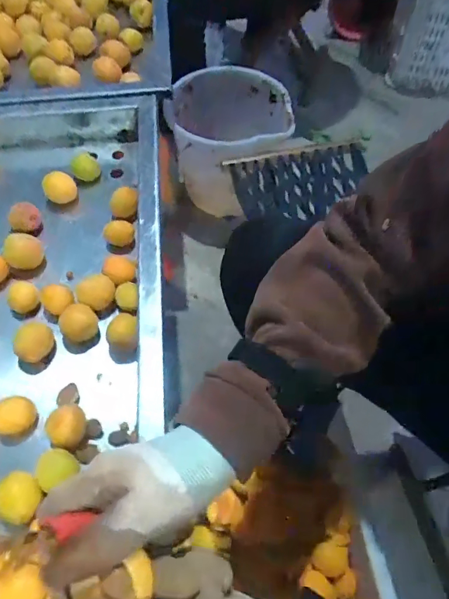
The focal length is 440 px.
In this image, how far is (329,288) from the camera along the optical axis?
34.9cm

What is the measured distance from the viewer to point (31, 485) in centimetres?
40.2

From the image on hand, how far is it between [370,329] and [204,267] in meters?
0.687

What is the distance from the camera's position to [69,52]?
740 mm

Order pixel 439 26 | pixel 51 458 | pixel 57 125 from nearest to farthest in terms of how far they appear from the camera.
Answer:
pixel 51 458 → pixel 57 125 → pixel 439 26

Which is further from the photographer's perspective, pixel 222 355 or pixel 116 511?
pixel 222 355

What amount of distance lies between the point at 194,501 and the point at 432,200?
0.261 meters

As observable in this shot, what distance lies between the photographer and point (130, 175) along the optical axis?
0.634m

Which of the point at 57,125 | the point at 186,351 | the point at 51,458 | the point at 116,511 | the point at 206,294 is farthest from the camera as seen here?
the point at 206,294

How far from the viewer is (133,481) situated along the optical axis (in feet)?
0.871

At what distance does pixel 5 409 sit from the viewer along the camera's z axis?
1.398 ft

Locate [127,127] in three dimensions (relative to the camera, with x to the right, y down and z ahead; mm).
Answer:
(-143, -253, 649)

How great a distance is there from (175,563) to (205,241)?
834 mm

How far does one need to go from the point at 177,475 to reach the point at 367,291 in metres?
0.197

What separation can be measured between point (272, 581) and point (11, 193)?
65.0 cm

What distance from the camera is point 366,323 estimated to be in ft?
1.167

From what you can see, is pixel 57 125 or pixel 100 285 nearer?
pixel 100 285

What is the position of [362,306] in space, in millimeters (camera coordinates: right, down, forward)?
(110, 6, 352)

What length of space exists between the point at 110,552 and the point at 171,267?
0.764 m

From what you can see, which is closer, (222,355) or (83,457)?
(83,457)

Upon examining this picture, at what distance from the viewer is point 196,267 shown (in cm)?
100.8

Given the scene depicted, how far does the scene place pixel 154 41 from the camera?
30.18 inches

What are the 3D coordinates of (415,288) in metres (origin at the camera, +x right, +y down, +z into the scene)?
(0.148, -0.008, 0.341)
